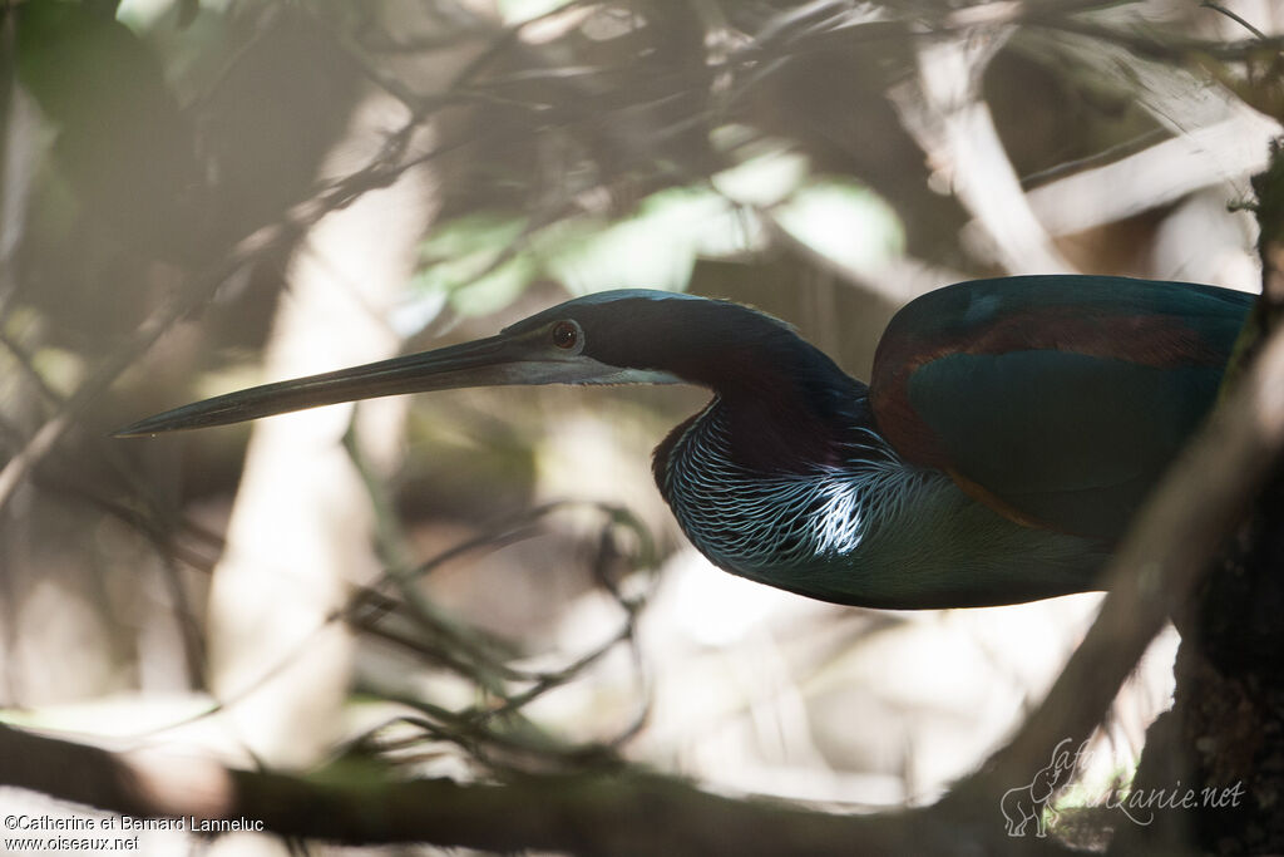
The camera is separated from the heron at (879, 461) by 0.597 m.
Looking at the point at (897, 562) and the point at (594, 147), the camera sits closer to the point at (897, 562).
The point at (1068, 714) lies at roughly 0.471 m from the camera.
